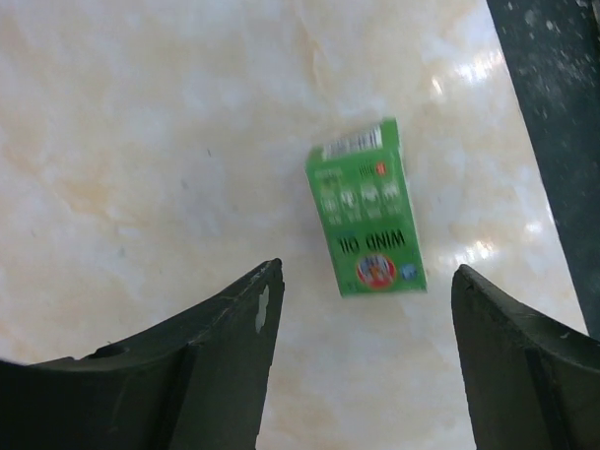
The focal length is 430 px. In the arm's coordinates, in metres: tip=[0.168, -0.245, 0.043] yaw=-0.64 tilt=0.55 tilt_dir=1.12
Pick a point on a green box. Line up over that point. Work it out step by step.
Green box: pixel (355, 166)
Where the gripper would land: (367, 260)
Error right in the image ≈ -0.005 m
Error up in the image ≈ 0.036 m
Image right, in the arm's axes = (cos(yaw), sin(yaw)) = (cos(-0.64), sin(-0.64)) = (0.802, -0.597)
Image up, in the arm's axes = (-sin(yaw), cos(yaw)) = (0.597, 0.802)
Move = error right × image right + error up × image up = -0.005 × (0.802, -0.597) + 0.036 × (0.597, 0.802) = (0.017, 0.032) m
Target = tip + move = (0.168, -0.245) + (0.017, 0.032) = (0.185, -0.213) m
Length of the move = √(0.017² + 0.032²) = 0.036 m
Lined up to begin with (within 0.02 m)? 0.036 ≥ 0.02, so no
